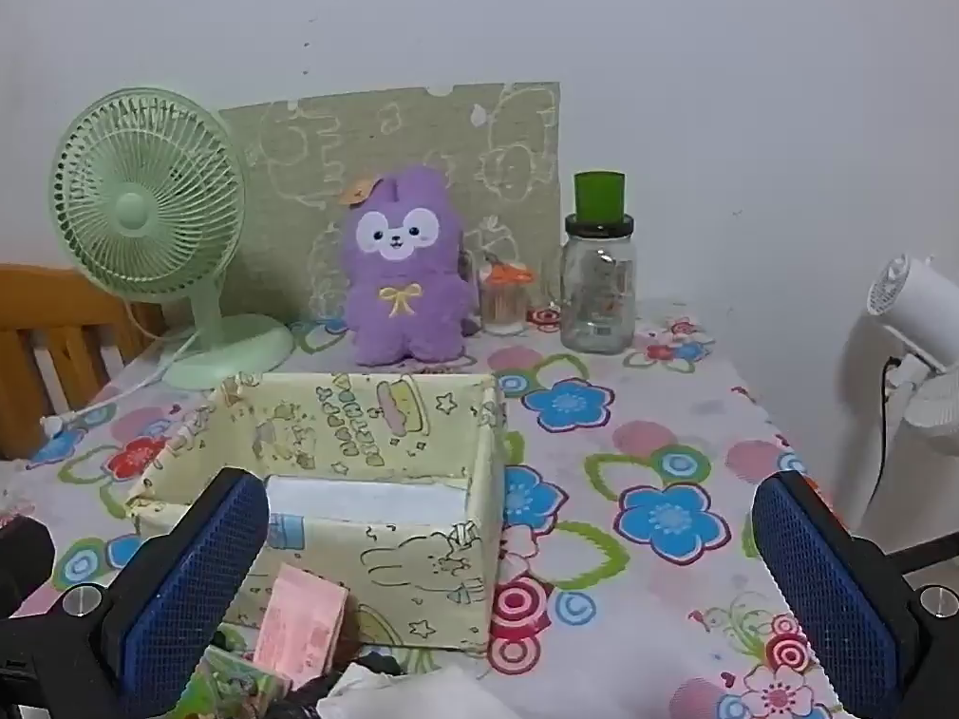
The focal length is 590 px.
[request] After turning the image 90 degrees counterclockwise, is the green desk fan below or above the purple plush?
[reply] Below
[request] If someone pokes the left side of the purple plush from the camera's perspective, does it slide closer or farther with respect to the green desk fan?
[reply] Farther
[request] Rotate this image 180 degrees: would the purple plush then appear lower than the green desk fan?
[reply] No
